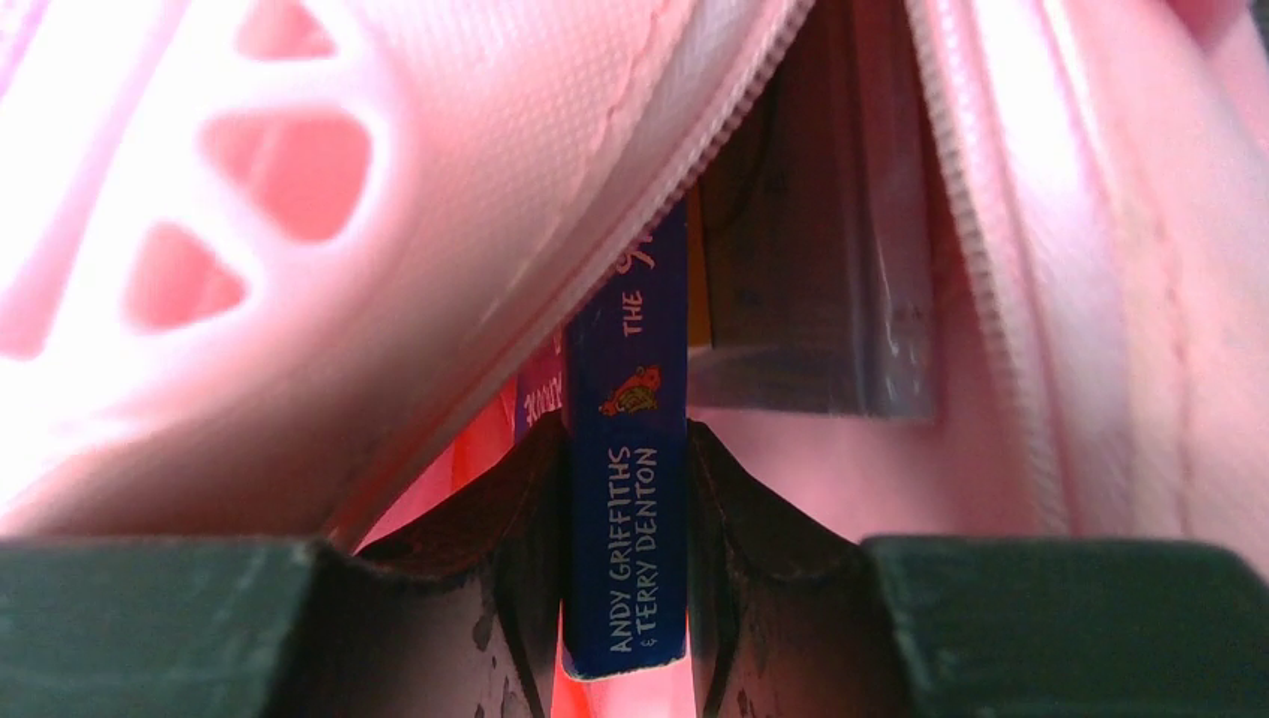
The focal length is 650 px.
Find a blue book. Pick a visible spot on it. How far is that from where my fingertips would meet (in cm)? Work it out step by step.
Where the fingertips would meet: at (624, 434), depth ~ 14.9 cm
Blue book: at (627, 329), depth ~ 11.8 cm
Forward = object depth - fingertip depth = 11.8 - 14.9 = -3.1 cm
Right of the fingertips ~ 0.1 cm
Down from the fingertips ~ -2.3 cm
Straight-line distance = sqrt(forward**2 + right**2 + down**2) = sqrt((-3.1)**2 + 0.1**2 + (-2.3)**2) = 3.9 cm
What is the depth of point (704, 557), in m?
0.100
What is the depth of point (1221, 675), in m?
0.031
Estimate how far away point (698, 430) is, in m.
0.130
